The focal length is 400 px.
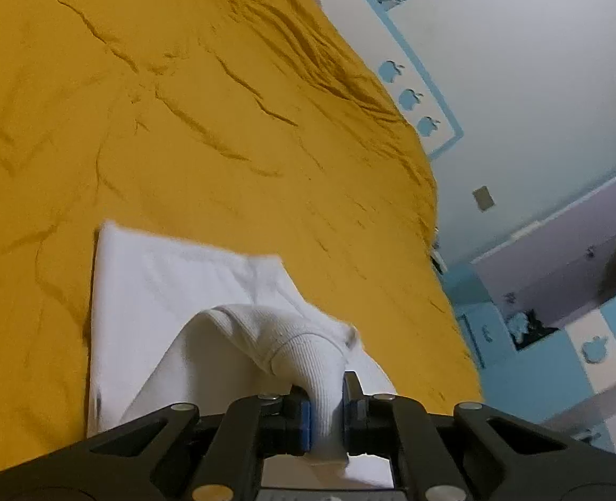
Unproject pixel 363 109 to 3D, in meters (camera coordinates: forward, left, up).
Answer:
(1.547, -0.218, 0.577)

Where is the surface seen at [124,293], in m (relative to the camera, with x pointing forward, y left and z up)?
(0.240, 0.120, -0.025)

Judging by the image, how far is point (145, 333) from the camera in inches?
9.29

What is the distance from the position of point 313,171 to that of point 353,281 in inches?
11.60

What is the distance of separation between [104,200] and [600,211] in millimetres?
2282

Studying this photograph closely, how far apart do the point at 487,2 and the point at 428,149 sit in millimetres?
867

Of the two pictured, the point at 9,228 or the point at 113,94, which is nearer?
the point at 9,228

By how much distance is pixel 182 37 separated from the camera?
624mm

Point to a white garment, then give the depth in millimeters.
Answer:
(180, 303), 289 millimeters

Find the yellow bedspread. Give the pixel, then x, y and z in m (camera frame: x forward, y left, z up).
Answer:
(115, 117), at (0.342, 0.187, 0.133)

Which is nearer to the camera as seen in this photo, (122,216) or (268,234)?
(122,216)

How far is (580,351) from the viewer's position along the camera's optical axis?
1586 millimetres

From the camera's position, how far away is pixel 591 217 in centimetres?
177.3

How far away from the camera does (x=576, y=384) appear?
1521 millimetres

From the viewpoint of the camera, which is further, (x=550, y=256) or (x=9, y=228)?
(x=550, y=256)

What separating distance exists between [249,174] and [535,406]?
1804 mm

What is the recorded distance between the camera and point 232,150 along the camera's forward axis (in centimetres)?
54.5

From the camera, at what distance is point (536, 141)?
6.448 feet

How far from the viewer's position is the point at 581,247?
1904 mm
